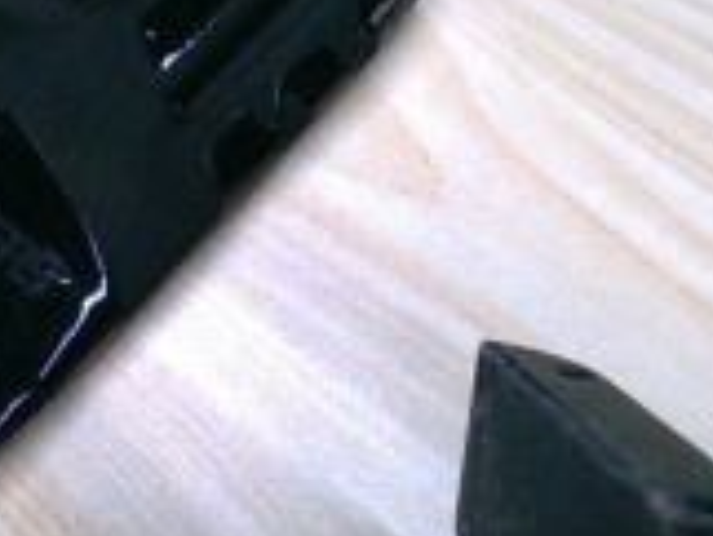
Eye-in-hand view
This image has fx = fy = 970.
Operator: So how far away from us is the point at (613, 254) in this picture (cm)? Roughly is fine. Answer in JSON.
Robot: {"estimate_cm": 16}
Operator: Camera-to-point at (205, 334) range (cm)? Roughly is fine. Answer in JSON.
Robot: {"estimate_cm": 14}
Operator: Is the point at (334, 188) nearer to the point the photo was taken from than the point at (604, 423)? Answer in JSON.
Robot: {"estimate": false}
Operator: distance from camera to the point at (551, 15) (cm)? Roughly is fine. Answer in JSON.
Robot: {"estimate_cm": 18}
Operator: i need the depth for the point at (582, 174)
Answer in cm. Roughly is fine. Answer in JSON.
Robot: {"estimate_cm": 16}
